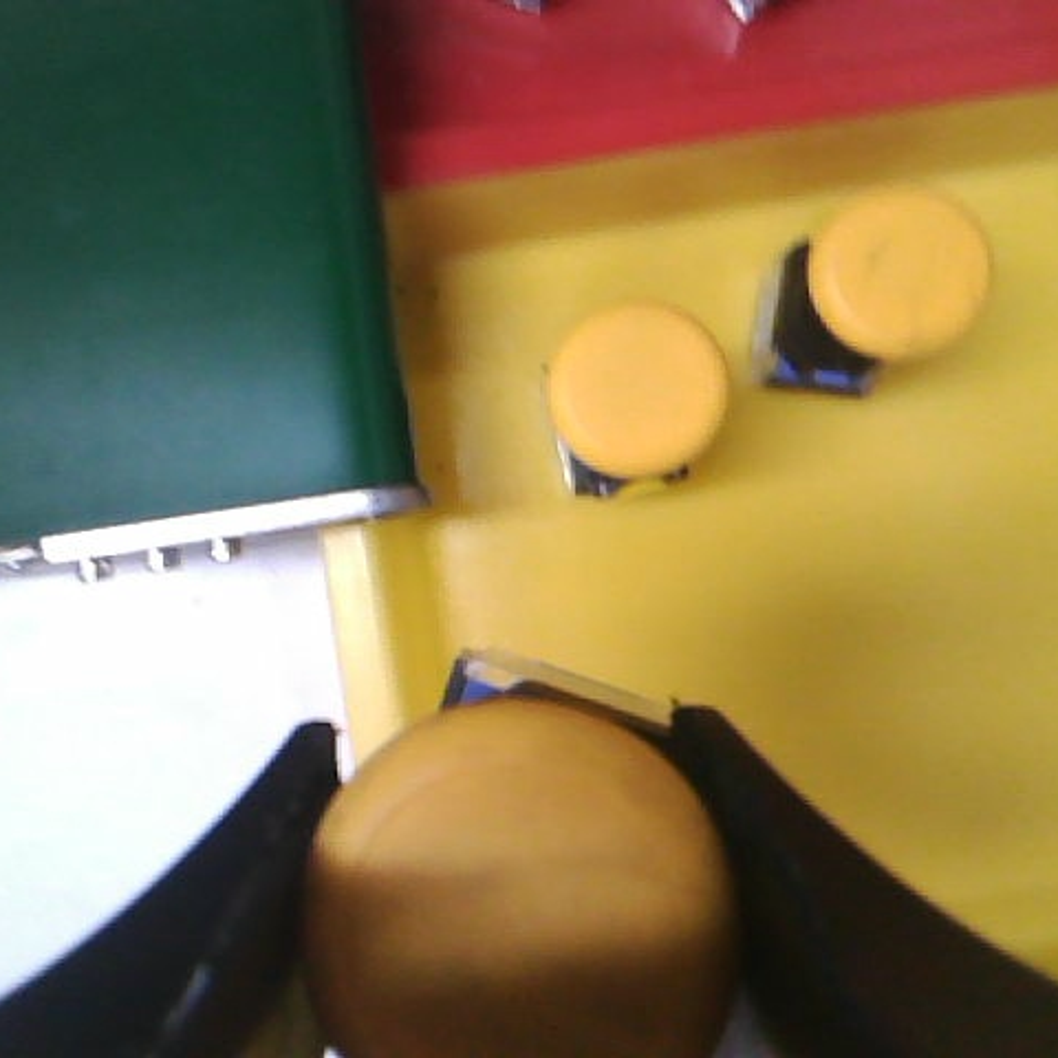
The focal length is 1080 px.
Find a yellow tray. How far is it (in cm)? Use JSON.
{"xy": [933, 585], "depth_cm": 29.4}
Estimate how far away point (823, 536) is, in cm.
29.4
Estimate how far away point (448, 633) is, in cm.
29.4
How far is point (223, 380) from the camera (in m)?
0.231
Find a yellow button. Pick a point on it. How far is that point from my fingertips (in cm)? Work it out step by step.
Where the fingertips would meet: pixel (525, 801), depth ~ 11.7 cm
Yellow button: pixel (640, 386), depth ~ 22.3 cm
Ahead = object depth - fingertip depth = 22.3 - 11.7 = 10.6 cm
Right of the fingertips ~ 2.6 cm
Down from the fingertips ~ -5.6 cm
Straight-line distance = sqrt(ahead**2 + right**2 + down**2) = sqrt(10.6**2 + 2.6**2 + (-5.6)**2) = 12.3 cm
